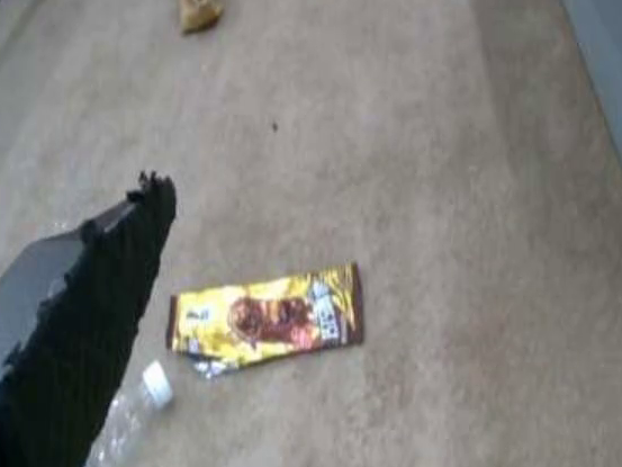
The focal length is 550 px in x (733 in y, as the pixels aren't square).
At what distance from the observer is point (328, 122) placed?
74.9 cm

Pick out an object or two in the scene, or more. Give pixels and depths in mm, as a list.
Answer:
- yellow wrapper [264, 319]: 590 mm

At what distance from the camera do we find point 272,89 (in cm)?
83.5

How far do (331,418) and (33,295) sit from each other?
0.448 meters

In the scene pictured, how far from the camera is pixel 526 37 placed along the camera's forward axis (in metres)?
0.715

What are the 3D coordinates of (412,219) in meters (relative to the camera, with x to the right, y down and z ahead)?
(0.115, -0.012, 0.609)

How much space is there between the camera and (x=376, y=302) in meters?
0.565

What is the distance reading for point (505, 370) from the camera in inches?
18.89

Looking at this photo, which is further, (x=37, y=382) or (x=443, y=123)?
(x=443, y=123)

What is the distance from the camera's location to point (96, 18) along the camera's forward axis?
46.26 inches

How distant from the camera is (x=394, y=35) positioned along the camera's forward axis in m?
0.815

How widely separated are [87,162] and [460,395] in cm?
64.7

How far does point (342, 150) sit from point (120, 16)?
2.179ft

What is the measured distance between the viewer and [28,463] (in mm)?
76

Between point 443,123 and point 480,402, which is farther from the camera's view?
point 443,123

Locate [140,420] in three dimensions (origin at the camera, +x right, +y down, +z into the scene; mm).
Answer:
(-172, 142, 581)

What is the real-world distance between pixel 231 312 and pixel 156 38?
23.19 inches

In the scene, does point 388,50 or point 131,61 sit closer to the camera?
point 388,50
